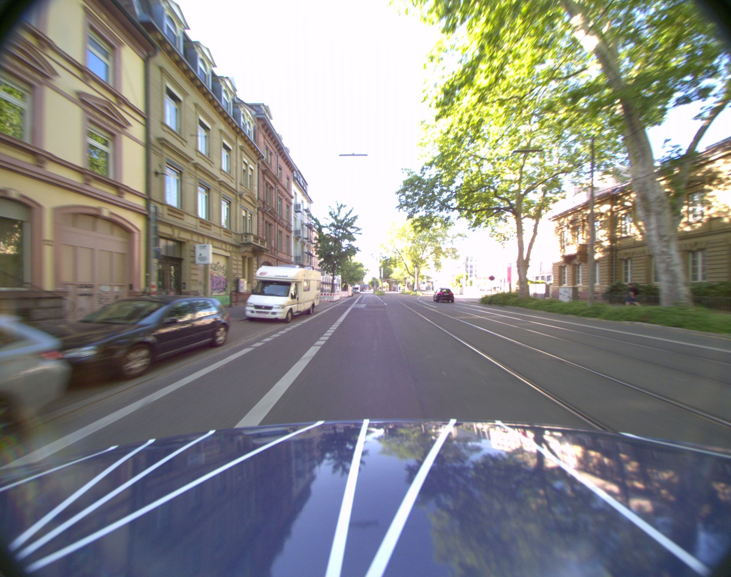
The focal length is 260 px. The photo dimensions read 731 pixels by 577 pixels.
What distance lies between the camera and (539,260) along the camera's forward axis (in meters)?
70.4

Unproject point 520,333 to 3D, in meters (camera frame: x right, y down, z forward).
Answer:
(5.29, 1.46, 8.85)

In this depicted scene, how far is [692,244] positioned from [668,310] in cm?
1446

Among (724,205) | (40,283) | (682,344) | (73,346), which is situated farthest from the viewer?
(724,205)

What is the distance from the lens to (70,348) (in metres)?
4.01

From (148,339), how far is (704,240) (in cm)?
3029

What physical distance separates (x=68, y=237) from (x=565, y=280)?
4067cm

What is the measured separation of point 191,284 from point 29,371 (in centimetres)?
1282

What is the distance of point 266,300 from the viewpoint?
11.7 metres

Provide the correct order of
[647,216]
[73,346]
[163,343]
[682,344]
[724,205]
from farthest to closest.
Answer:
[724,205]
[647,216]
[682,344]
[163,343]
[73,346]

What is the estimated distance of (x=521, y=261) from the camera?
20.6m

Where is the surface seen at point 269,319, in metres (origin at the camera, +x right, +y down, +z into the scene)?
(-4.31, 1.23, 11.34)

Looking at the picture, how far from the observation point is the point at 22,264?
25.0 feet

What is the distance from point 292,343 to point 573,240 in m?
33.5

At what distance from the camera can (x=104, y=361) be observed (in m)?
4.08

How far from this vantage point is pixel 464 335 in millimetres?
8488

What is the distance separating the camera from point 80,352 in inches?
157

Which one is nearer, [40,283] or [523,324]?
[40,283]

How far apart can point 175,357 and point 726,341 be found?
15.1m

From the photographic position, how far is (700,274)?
1812 cm

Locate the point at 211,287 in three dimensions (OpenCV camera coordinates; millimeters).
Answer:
(-9956, -225, 16405)

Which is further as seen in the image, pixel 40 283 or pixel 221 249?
pixel 221 249
